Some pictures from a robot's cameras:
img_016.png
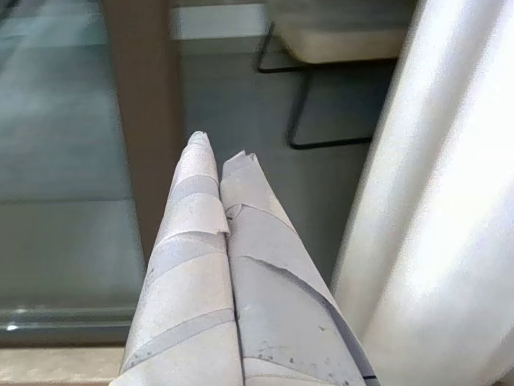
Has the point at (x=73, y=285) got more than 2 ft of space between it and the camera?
yes
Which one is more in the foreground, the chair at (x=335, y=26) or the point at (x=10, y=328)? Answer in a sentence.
Between the chair at (x=335, y=26) and the point at (x=10, y=328), the one more in the foreground is the point at (x=10, y=328).
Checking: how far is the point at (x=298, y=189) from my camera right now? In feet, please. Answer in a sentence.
The point at (x=298, y=189) appears at a camera distance of 5.1 ft.
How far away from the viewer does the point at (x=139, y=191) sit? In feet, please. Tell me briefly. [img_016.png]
The point at (x=139, y=191) is at a depth of 2.5 ft.
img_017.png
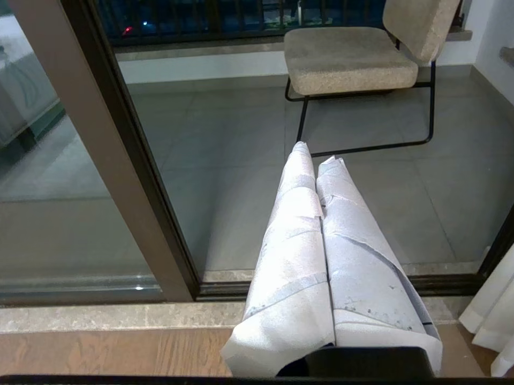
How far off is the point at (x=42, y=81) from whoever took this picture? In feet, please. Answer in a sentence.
From the viewpoint of this photo, the point at (x=42, y=81) is 5.9 ft away.
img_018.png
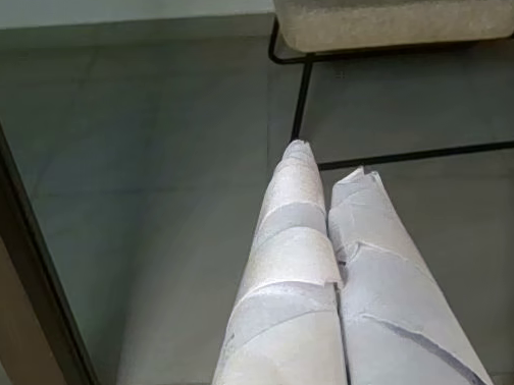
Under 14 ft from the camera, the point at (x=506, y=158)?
yes
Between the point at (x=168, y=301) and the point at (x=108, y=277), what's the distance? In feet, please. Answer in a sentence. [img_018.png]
The segment joining the point at (x=168, y=301) and the point at (x=108, y=277) has a length of 0.5 ft.
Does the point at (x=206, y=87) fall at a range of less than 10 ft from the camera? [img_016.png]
yes
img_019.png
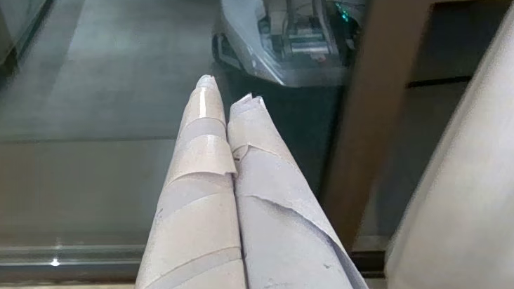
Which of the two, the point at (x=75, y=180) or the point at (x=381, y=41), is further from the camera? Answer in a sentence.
Comparing how far the point at (x=75, y=180) and the point at (x=381, y=41) are from the camera, the farther is the point at (x=75, y=180).
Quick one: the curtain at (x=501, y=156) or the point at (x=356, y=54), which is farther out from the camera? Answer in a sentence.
Looking at the point at (x=356, y=54) and the curtain at (x=501, y=156), the one further back is the curtain at (x=501, y=156).
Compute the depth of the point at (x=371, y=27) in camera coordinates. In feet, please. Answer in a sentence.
The range from the camera to the point at (x=371, y=27) is 2.2 ft.
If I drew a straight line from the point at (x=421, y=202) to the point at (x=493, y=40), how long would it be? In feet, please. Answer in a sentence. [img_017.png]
A straight line from the point at (x=421, y=202) to the point at (x=493, y=40) would be 4.2 ft long.
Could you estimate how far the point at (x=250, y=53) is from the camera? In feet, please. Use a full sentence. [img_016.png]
The distance between the camera and the point at (x=250, y=53) comes out to 7.2 ft.
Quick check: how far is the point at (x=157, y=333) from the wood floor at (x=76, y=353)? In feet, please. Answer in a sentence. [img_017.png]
The point at (x=157, y=333) and the wood floor at (x=76, y=353) are 0.8 ft apart.
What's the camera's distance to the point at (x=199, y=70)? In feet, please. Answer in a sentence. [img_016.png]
From where the picture was taken, the point at (x=199, y=70) is about 6.8 ft away.
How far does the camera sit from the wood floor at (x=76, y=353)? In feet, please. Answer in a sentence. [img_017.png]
The z-distance from the camera to the wood floor at (x=76, y=353) is 3.4 ft.
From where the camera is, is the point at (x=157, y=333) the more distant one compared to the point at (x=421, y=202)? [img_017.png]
no
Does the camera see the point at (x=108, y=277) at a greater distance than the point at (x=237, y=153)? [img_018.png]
no
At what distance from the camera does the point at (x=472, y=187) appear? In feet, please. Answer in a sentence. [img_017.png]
In camera coordinates, the point at (x=472, y=187) has a depth of 4.6 ft.
